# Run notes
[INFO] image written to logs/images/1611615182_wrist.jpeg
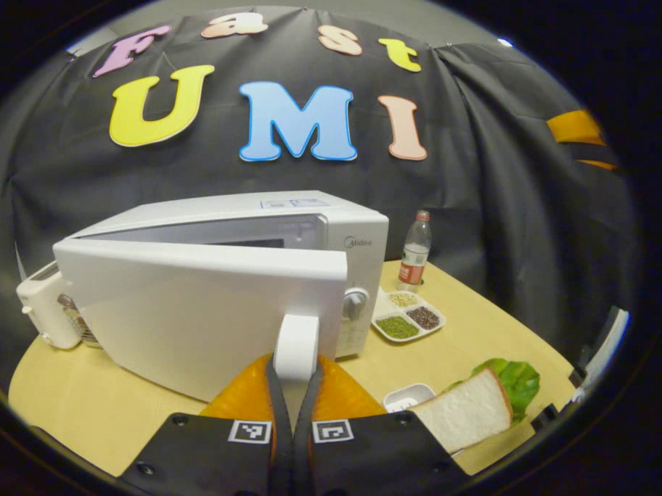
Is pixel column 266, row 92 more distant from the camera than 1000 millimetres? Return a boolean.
False
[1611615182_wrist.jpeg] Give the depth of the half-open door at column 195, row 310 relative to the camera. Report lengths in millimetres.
140
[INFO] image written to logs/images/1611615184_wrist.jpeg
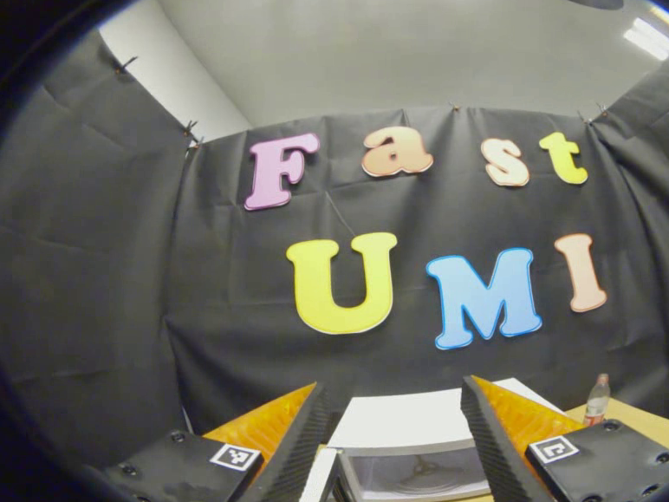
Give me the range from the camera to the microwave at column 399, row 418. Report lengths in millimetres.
461
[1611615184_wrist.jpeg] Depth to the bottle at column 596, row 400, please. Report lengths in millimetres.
357
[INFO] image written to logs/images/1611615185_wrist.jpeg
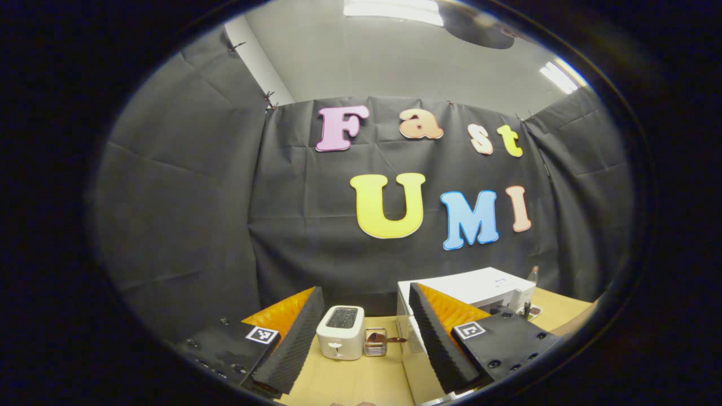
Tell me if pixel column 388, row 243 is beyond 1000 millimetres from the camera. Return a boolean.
False
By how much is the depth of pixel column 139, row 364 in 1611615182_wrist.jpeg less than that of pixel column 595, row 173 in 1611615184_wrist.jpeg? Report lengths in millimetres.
577
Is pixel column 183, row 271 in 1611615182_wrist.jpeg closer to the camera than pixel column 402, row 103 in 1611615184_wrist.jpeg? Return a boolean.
True
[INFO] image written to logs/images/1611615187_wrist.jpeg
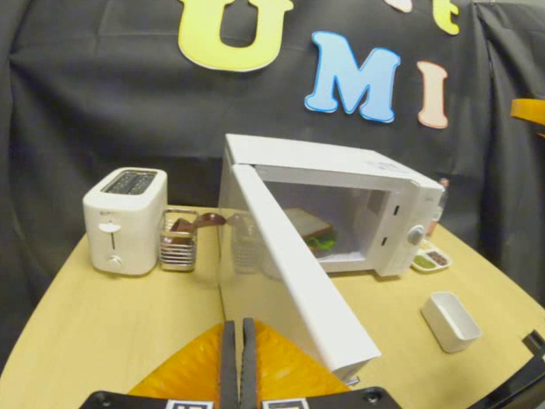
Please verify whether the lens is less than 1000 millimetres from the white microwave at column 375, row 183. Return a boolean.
True
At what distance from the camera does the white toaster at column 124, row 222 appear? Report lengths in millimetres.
444
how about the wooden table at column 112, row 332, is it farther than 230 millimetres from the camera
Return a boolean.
True
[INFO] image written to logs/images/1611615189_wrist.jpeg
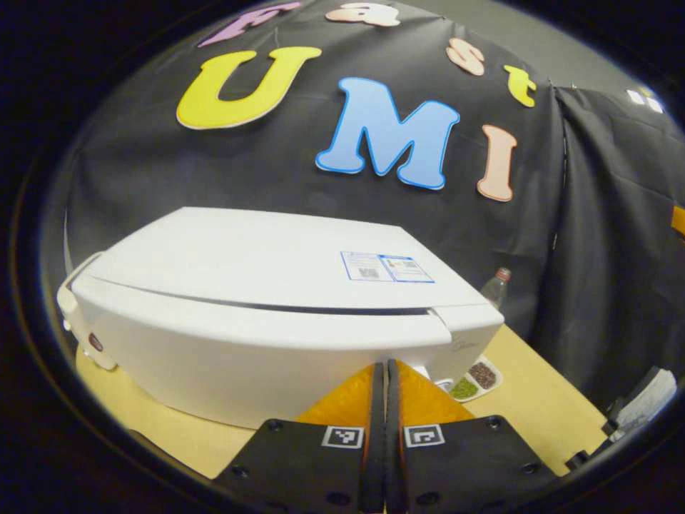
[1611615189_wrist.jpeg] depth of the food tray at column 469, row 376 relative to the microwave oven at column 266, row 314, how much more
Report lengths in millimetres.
231
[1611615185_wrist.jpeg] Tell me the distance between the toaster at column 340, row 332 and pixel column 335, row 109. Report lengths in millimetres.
1212
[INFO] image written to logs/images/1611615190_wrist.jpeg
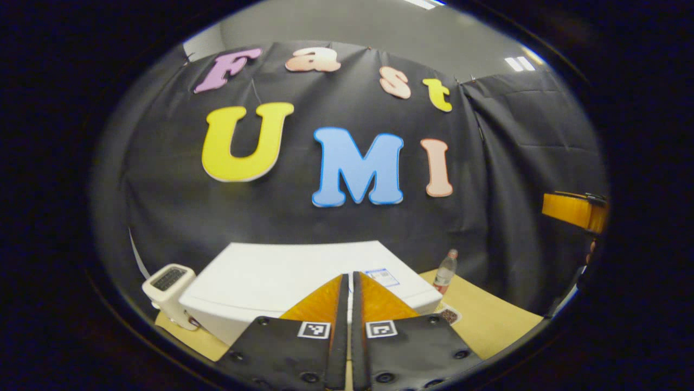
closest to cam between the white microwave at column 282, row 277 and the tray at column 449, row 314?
white microwave
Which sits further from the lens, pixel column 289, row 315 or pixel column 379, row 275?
pixel column 379, row 275
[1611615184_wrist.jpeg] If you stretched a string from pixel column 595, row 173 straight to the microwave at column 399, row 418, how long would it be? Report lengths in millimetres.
1319
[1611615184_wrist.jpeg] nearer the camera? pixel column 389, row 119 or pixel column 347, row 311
pixel column 347, row 311
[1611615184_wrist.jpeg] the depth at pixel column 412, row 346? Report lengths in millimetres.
738
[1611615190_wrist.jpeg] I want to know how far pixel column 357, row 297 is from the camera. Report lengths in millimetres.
102
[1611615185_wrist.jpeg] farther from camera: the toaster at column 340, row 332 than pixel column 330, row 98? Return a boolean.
False
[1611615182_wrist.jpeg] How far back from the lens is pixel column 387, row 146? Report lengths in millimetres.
717
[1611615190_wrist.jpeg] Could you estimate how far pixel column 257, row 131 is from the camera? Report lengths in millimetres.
504
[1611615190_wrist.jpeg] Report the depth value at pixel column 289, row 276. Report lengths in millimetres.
275
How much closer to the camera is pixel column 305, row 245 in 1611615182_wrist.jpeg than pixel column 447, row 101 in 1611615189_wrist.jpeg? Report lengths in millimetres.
200
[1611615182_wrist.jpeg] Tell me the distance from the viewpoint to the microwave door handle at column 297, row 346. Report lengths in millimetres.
118
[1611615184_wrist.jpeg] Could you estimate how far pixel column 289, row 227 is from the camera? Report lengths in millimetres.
938
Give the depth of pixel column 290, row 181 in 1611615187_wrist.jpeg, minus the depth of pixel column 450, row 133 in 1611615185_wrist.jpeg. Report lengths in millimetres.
-432
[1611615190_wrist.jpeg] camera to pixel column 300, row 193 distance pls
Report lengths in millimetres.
561
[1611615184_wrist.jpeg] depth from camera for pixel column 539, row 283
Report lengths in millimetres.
711
